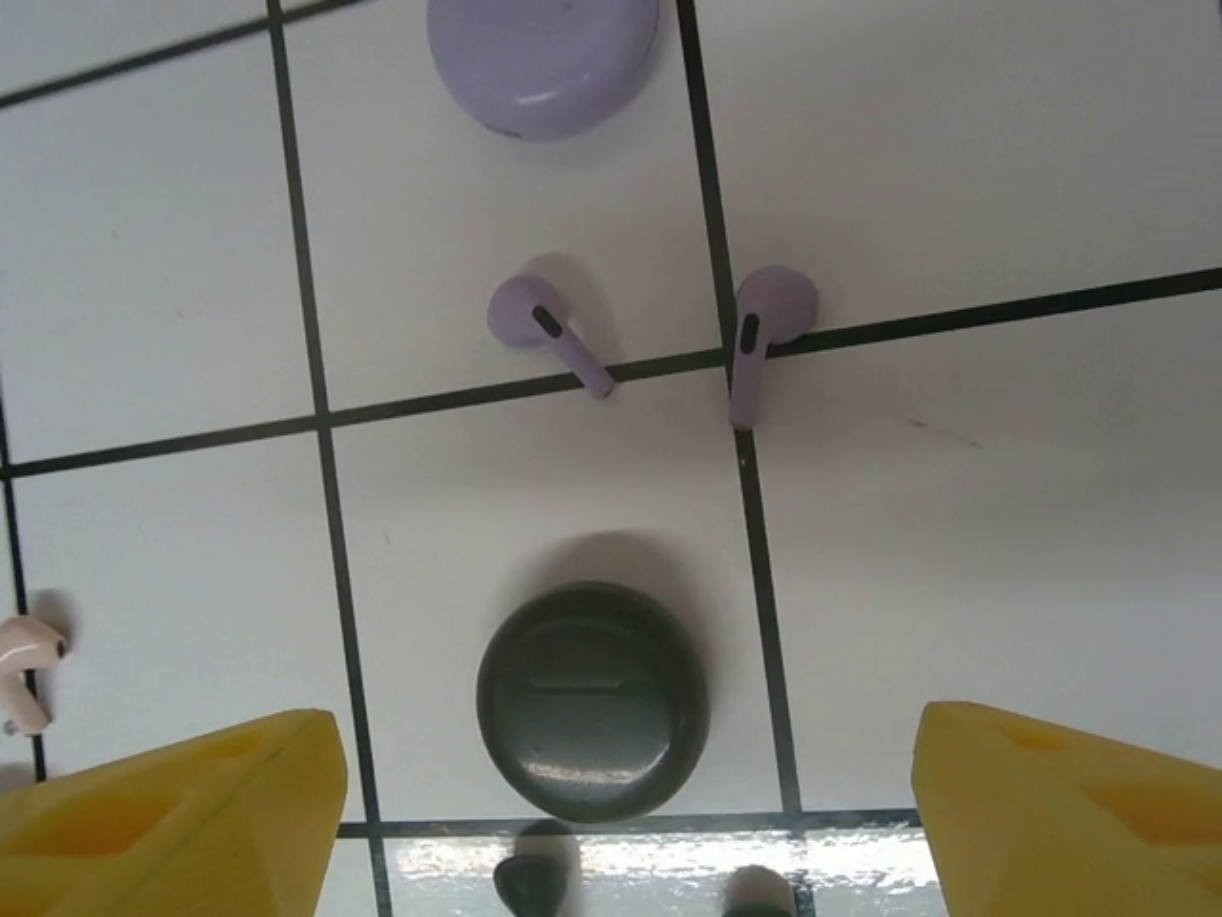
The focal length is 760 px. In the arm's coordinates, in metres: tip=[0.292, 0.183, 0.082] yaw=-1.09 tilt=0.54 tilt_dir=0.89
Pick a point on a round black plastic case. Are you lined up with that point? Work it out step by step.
Round black plastic case: pixel (592, 700)
Where the gripper would land: (697, 640)
Error right in the image ~ -0.020 m
Error up in the image ~ -0.011 m
Image right, in the arm's axes = (cos(yaw), sin(yaw)) = (cos(-1.09), sin(-1.09)) = (0.462, -0.887)
Image up, in the arm's axes = (-sin(yaw), cos(yaw)) = (0.887, 0.462)
Move = error right * image right + error up * image up = -0.020 * (0.462, -0.887) + (-0.011) * (0.887, 0.462) = (-0.019, 0.013) m
Goal = tip + move = (0.292, 0.183) + (-0.019, 0.013) = (0.273, 0.196) m
Distance to move = sqrt((-0.019)**2 + 0.013**2) = 0.023 m
Lined up (within 0.02 m)? 0.023 >= 0.02, so no
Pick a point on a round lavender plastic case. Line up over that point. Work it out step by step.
Round lavender plastic case: pixel (545, 58)
Where the gripper would land: (697, 640)
Error right in the image ~ -0.025 m
Error up in the image ~ 0.117 m
Image right, in the arm's axes = (cos(yaw), sin(yaw)) = (cos(-1.09), sin(-1.09)) = (0.462, -0.887)
Image up, in the arm's axes = (-sin(yaw), cos(yaw)) = (0.887, 0.462)
Move = error right * image right + error up * image up = -0.025 * (0.462, -0.887) + 0.117 * (0.887, 0.462) = (0.092, 0.076) m
Goal = tip + move = (0.292, 0.183) + (0.092, 0.076) = (0.384, 0.259) m
Distance to move = sqrt(0.092**2 + 0.076**2) = 0.119 m
Lined up to begin with (within 0.02 m)? 0.119 >= 0.02, so no
